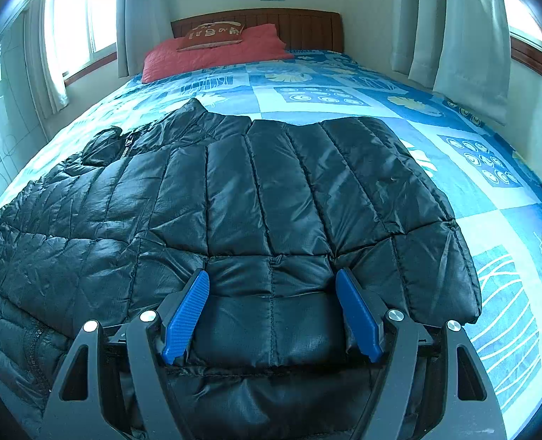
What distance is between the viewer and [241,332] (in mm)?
88

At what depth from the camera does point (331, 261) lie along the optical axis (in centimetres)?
11.1

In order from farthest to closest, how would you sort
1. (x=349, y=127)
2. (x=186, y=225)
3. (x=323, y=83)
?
1. (x=323, y=83)
2. (x=349, y=127)
3. (x=186, y=225)

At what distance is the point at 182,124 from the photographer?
23.1 centimetres

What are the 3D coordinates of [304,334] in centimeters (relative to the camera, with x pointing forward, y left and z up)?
(8.6, -1.5, -5.1)

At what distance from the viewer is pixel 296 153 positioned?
173 mm

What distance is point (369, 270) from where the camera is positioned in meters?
0.102

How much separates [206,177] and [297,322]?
4.75 inches

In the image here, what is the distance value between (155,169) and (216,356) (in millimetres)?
159

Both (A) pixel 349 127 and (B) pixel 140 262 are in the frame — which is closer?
(B) pixel 140 262

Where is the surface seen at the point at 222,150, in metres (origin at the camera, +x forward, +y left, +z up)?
(0.182, 0.043, 0.061)

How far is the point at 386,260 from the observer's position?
102 millimetres

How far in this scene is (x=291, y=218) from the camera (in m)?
0.128

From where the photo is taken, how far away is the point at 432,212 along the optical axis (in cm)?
10.8

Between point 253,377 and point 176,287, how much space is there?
0.059 metres

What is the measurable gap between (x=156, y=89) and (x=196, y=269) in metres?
0.784

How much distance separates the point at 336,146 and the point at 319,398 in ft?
0.579

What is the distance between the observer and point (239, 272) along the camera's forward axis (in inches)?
4.29

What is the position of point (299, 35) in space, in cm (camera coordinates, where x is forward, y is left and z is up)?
(102.0, -18.1, 119.8)

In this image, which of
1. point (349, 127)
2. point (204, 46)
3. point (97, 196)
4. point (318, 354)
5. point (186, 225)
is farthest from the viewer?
point (204, 46)

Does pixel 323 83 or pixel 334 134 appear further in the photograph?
pixel 323 83

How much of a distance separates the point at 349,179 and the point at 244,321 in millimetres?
113

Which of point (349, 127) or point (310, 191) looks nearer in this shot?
point (310, 191)
